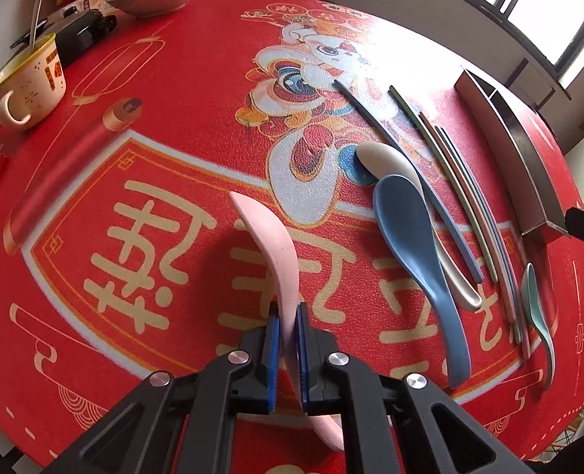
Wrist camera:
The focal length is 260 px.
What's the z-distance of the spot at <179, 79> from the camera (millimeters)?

193 millimeters

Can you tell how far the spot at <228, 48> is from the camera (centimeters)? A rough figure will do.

23 centimeters

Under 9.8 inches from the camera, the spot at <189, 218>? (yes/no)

yes

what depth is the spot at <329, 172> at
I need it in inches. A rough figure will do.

7 inches

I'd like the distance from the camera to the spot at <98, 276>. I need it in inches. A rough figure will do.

5 inches

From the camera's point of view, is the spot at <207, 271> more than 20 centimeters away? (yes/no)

no

